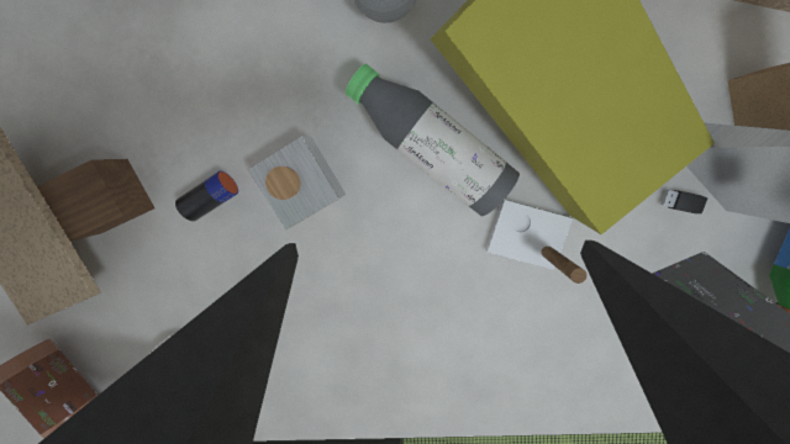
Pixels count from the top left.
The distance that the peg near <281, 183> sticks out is 6 millimeters.
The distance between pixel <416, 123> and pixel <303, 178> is 108 millimeters.
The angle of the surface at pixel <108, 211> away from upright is 90 deg.
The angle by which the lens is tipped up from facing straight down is 12 deg.
